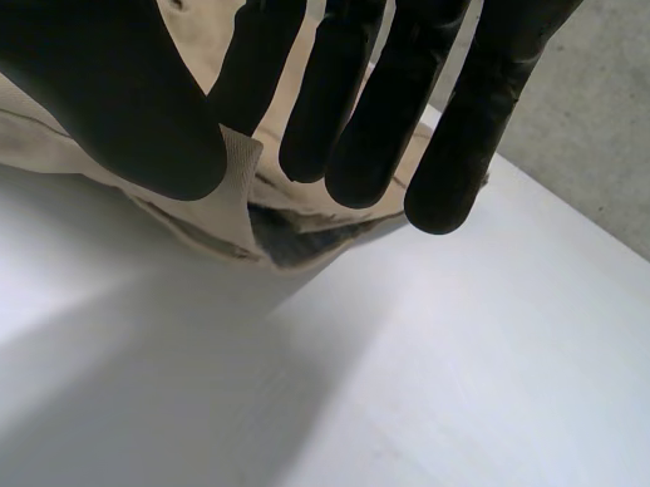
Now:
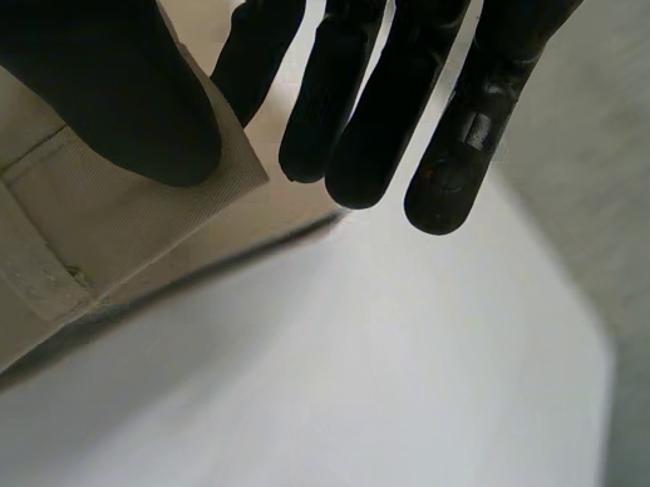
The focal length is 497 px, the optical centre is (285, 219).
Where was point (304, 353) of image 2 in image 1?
[552, 464]
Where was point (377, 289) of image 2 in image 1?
[565, 354]
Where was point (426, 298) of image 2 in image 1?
[609, 350]
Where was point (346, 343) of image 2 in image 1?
[580, 434]
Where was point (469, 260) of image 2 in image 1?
[614, 294]
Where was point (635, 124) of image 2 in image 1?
out of view
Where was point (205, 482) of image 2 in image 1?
out of view
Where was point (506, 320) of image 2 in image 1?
out of view
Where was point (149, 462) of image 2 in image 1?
out of view
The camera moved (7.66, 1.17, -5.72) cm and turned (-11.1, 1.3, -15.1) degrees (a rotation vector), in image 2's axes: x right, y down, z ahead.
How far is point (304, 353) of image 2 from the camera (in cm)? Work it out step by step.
In image 1: (552, 464)
Lens distortion: small
Without the rotation = (552, 464) rotated by (11.1, -1.3, 15.1) degrees = (463, 405)
Parallax in x = 463 - 304 = 159 px
Pixels from centre = 463 - 285 = 178 px
Depth = (focal length * move right - pixels from centre * move ahead) / parallax = (497 * 7.66 - 178 * (-5.72)) / 159 = (3807.02 - (-1018.16)) / 159 = 4825.18 / 159 = 30.3 cm
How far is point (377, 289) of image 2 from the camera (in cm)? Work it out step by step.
In image 1: (565, 354)
Lens distortion: small
Without the rotation = (565, 354) rotated by (11.1, -1.3, 15.1) degrees = (508, 317)
Parallax in x = 508 - 377 = 131 px
Pixels from centre = 508 - 285 = 223 px
Depth = (focal length * move right - pixels from centre * move ahead) / parallax = (497 * 7.66 - 223 * (-5.72)) / 131 = (3807.02 - (-1275.56)) / 131 = 5082.58 / 131 = 38.8 cm
